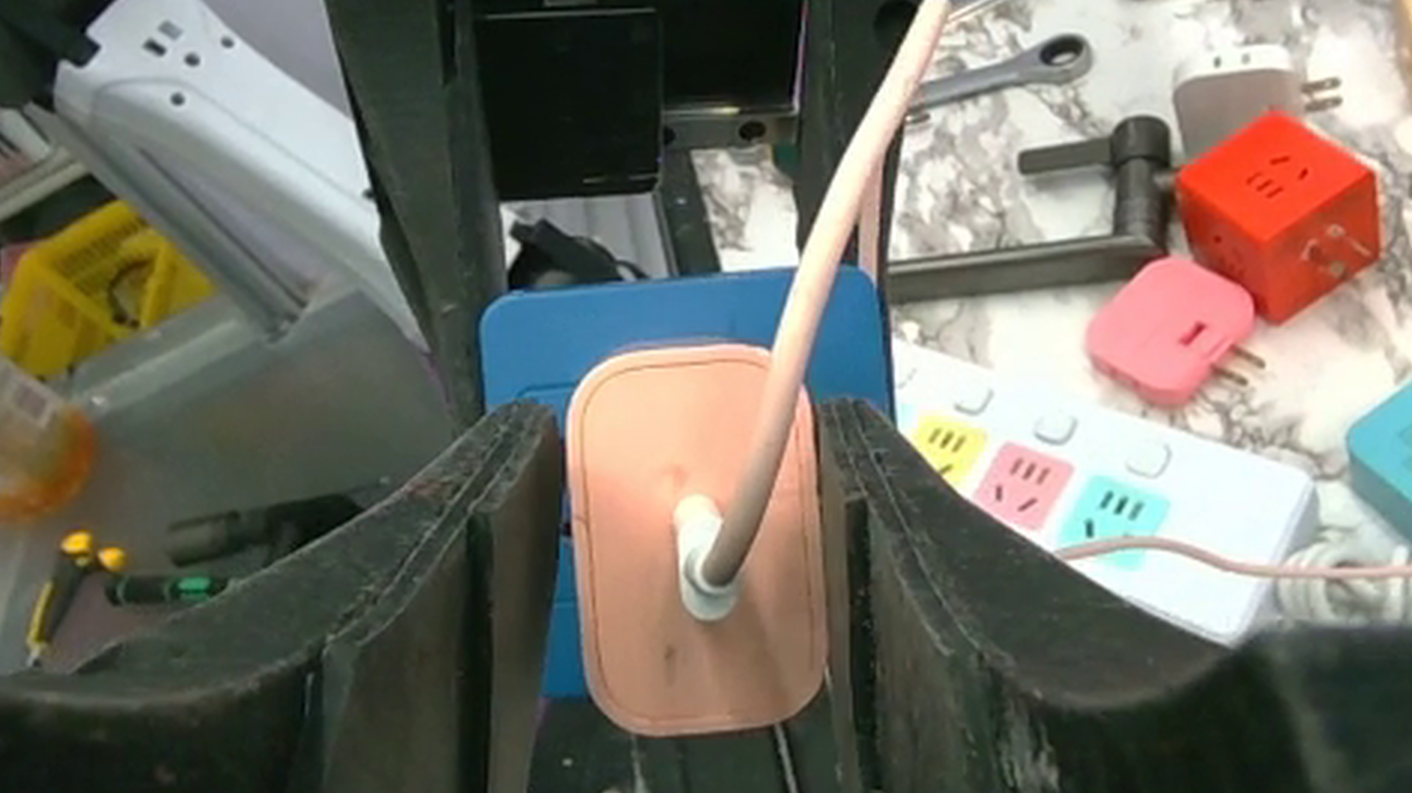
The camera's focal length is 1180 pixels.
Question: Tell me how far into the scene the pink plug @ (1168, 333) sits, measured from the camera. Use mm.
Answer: 526 millimeters

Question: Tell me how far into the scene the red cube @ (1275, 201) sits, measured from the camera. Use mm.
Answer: 495 millimeters

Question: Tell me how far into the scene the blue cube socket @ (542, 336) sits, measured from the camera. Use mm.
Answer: 169 millimeters

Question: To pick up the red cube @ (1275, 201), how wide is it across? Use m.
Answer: 0.08 meters

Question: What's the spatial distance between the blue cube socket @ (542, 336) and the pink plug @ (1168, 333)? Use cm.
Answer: 42 centimeters

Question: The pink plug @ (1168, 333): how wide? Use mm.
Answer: 74 millimeters

